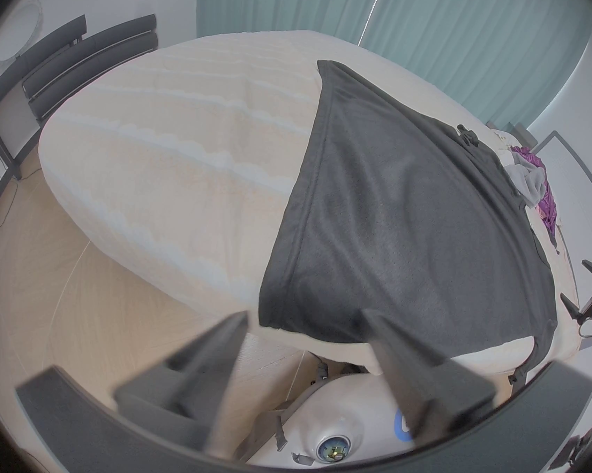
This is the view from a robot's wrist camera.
Camera-to-pixel column 394, row 311 range in cm? Digits only. Answer: 9.9
Tell me the distance from the viewpoint to pixel column 238, row 121. Answer in cm. Digits only. Answer: 14.6
Looking from the camera, how much further away is pixel column 160, row 313 than pixel column 221, row 295 in cm? Digits only. Answer: 30.4
Are the camera and pixel column 418, row 230 separated by more than 8 cm? Answer: Yep.
Is pixel column 218, row 88 more than 7 cm from where the picture was taken? Answer: Yep.
Estimate the distance that separates pixel column 418, row 230 and pixel column 221, row 295. Answer in cm. Digits only. Answer: 15.1
For the log: distance between pixel column 238, row 121 and pixel column 394, row 311 in cm? Digits only. Answer: 19.8
